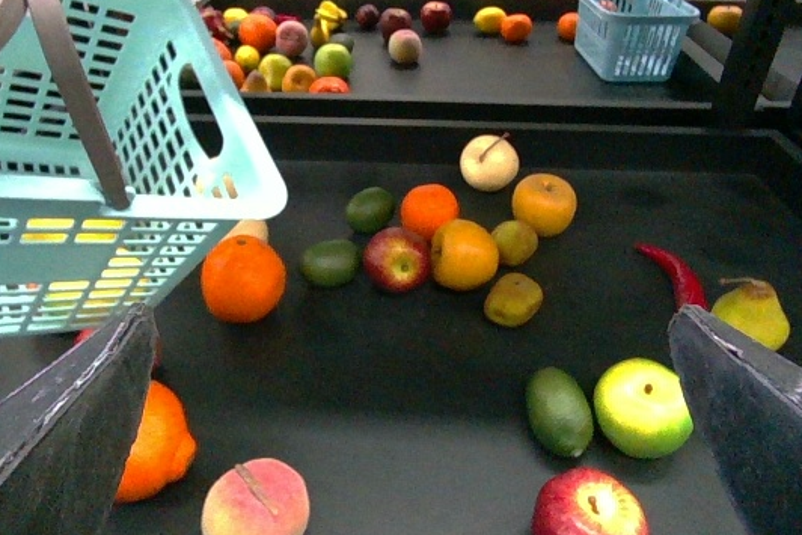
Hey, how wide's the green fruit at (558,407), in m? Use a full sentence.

Measured across, the green fruit at (558,407) comes to 0.05 metres.

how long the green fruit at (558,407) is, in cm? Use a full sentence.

Along its longest axis, the green fruit at (558,407) measures 8 centimetres.

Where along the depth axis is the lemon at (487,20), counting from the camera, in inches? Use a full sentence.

The lemon at (487,20) is at a depth of 61 inches.

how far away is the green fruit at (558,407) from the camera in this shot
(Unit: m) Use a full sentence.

The green fruit at (558,407) lies at roughly 0.53 metres from the camera.

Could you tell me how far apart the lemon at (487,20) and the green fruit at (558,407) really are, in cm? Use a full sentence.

distance from the lemon at (487,20) to the green fruit at (558,407) is roughly 120 centimetres

